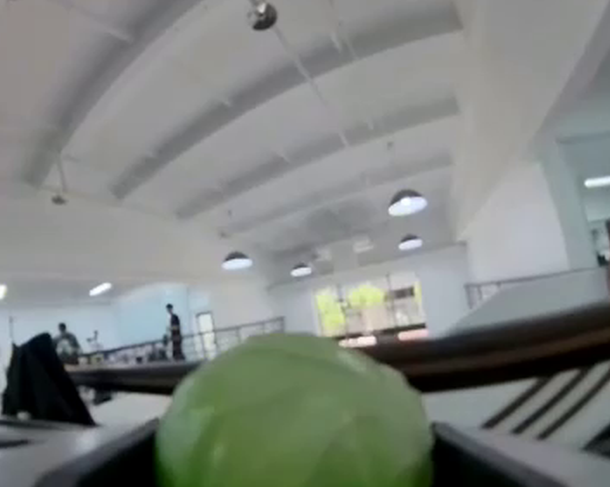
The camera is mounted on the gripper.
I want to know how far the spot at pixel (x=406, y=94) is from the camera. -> 3.13 meters.
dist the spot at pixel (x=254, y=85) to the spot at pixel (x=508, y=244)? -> 3.72 meters.
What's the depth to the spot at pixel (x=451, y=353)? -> 0.24 meters.
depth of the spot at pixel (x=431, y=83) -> 2.96 meters.
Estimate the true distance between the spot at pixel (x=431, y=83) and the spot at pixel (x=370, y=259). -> 4.43 meters.
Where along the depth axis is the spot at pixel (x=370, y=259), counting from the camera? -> 6.67 meters.
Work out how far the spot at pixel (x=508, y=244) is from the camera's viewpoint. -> 3.12 meters.
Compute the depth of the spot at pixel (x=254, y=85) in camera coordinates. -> 2.78 meters.
